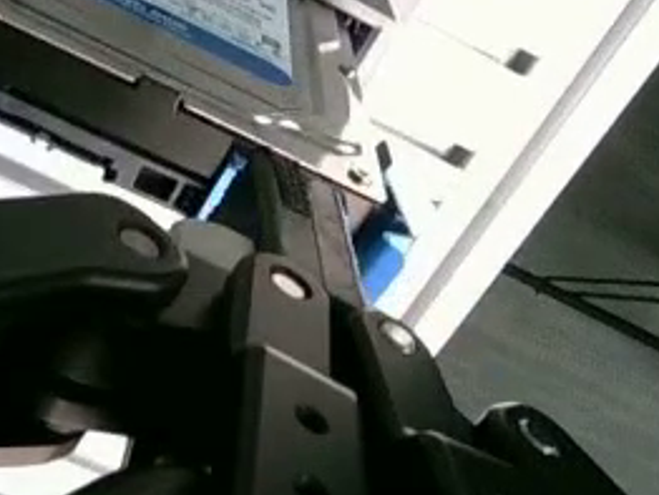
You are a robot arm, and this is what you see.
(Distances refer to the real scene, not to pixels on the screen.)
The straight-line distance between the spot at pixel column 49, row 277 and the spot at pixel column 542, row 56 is 28.0cm.
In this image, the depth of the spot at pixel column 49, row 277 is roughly 9.8cm.
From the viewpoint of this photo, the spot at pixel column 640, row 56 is 35.3cm away.
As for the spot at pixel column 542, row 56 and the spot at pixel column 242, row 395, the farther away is the spot at pixel column 542, row 56.
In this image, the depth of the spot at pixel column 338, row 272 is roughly 13.6cm.
